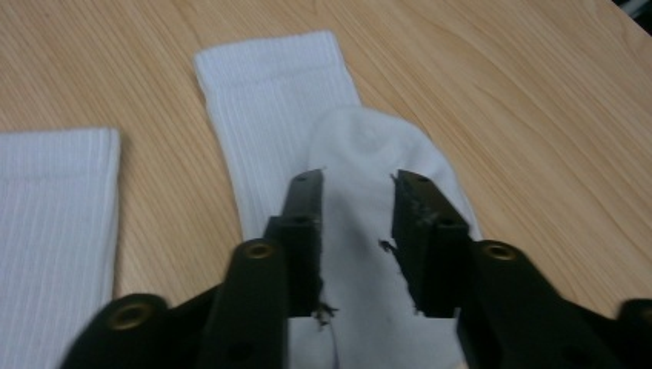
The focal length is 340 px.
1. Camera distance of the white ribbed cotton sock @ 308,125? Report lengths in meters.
0.158m or so.
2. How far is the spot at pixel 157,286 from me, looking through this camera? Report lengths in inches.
Approximately 4.9in.
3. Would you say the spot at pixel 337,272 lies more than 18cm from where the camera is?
Nope.
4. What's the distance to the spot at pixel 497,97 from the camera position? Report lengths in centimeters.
The camera is 18.6cm from the spot at pixel 497,97.
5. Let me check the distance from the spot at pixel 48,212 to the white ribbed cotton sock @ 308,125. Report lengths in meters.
It's about 0.108m.
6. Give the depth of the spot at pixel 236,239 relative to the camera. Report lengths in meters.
Depth: 0.136m.
